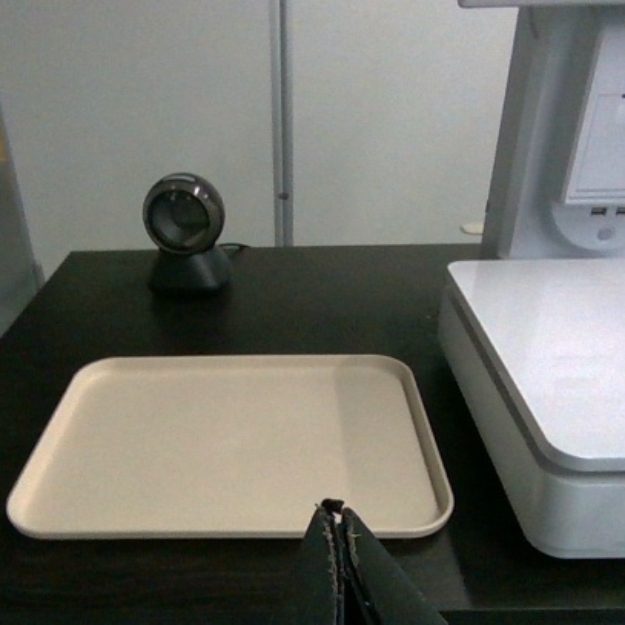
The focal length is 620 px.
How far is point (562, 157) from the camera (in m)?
0.56
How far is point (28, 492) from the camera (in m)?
0.44
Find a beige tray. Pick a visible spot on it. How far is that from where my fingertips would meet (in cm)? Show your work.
Where the fingertips would meet: pixel (333, 521), depth ~ 10.0 cm
Beige tray: pixel (198, 446), depth ~ 48.7 cm
Ahead = object depth - fingertip depth = 48.7 - 10.0 = 38.7 cm
Right of the fingertips ~ -7.2 cm
Down from the fingertips ~ 2.8 cm
Distance = sqrt(ahead**2 + right**2 + down**2) = sqrt(38.7**2 + (-7.2)**2 + 2.8**2) = 39.5 cm
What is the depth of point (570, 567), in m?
0.37
